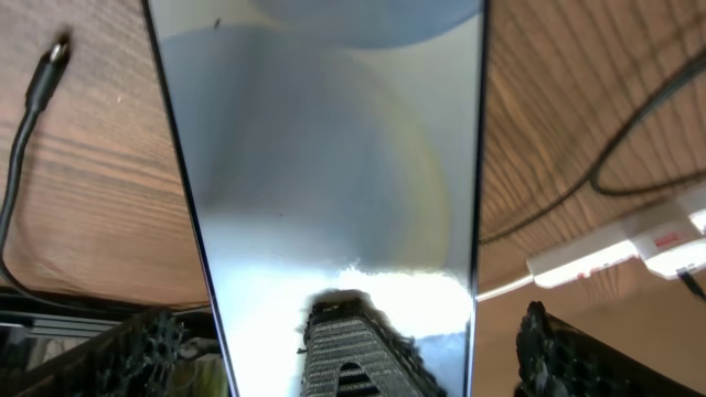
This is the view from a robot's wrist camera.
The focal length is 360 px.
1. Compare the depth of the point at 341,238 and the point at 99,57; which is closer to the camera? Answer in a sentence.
Of the point at 341,238 and the point at 99,57, the one in front from the camera's view is the point at 341,238.
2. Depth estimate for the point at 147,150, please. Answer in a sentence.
From where the picture was taken, the point at 147,150 is about 0.189 m away.
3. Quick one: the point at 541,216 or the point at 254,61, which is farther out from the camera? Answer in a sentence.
Comparing the point at 541,216 and the point at 254,61, the more distant object is the point at 541,216.
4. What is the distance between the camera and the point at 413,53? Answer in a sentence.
The point at 413,53 sits 0.075 m from the camera.
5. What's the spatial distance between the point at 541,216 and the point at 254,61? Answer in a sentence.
The distance of the point at 541,216 from the point at 254,61 is about 0.317 m.
